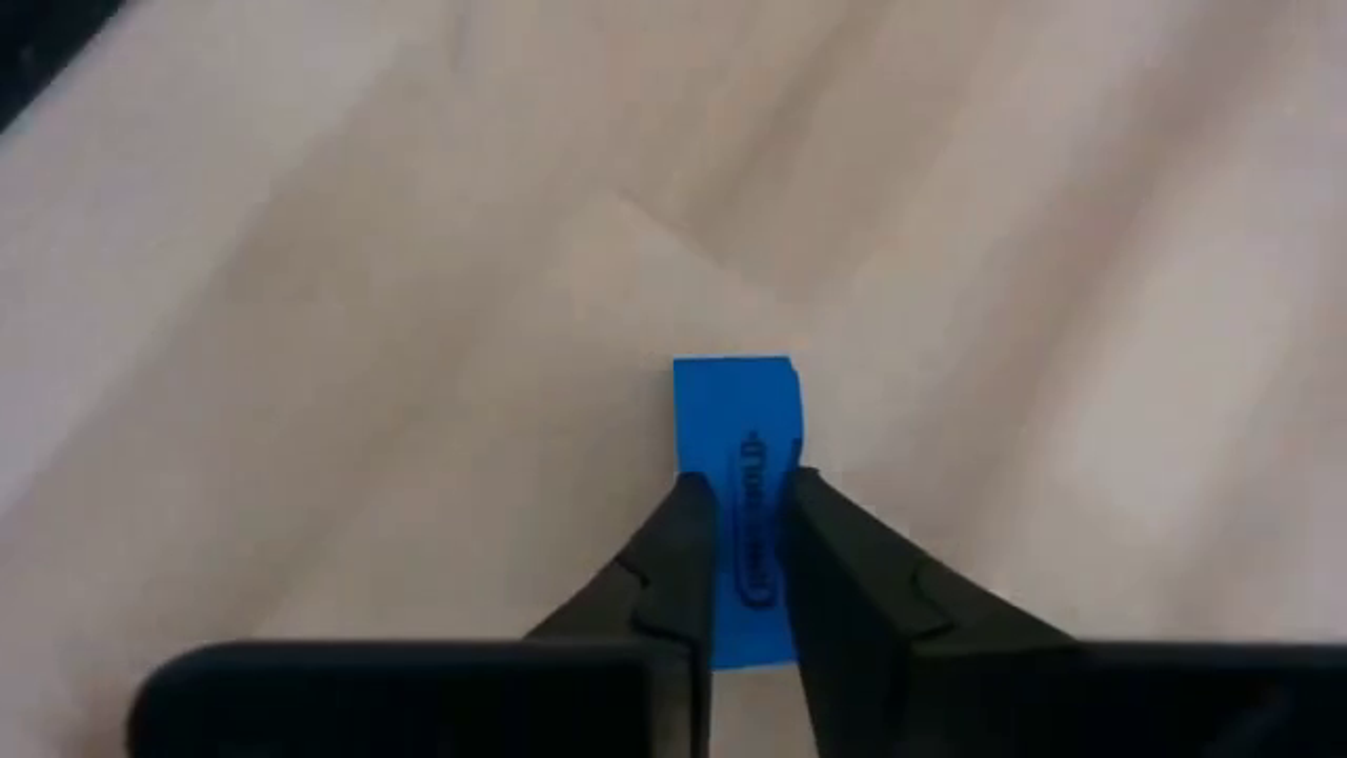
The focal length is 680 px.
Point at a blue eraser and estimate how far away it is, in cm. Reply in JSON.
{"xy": [737, 392], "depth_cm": 10.9}
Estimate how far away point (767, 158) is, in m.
0.13
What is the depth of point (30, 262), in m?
0.12
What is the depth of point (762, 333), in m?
0.13
